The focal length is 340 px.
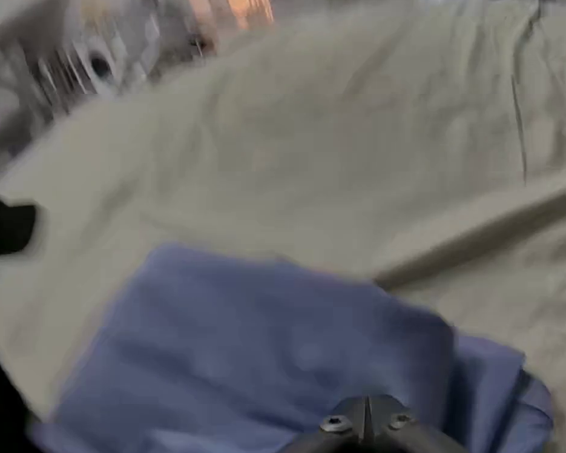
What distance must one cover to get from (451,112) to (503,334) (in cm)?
24.3

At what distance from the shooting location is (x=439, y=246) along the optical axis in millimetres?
197

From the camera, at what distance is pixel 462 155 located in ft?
0.83

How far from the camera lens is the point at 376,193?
25.4 centimetres

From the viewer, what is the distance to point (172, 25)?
2.803ft

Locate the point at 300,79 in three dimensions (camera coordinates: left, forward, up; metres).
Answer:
(-0.018, 0.493, 0.220)

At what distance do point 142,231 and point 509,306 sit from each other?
32.0 cm

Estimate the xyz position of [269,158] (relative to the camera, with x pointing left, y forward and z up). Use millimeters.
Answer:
(15, 344, 68)

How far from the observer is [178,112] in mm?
579

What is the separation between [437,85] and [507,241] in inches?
9.98

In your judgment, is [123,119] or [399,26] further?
[123,119]

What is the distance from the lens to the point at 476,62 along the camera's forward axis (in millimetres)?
384

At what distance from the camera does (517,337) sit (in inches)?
5.60

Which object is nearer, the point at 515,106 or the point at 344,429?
the point at 344,429

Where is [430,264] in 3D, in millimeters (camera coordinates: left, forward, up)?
(-87, 191, -22)

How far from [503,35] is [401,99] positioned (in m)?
0.31

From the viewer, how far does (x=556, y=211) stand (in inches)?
7.13

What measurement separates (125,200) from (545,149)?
44.5 cm

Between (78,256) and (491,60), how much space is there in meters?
0.57

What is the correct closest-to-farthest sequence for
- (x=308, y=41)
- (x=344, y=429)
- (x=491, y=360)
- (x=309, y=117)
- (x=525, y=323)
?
(x=344, y=429) → (x=491, y=360) → (x=525, y=323) → (x=309, y=117) → (x=308, y=41)

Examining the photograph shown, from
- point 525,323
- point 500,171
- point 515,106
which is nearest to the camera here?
point 525,323

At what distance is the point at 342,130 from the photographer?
1.112ft

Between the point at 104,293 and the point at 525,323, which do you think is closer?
the point at 525,323
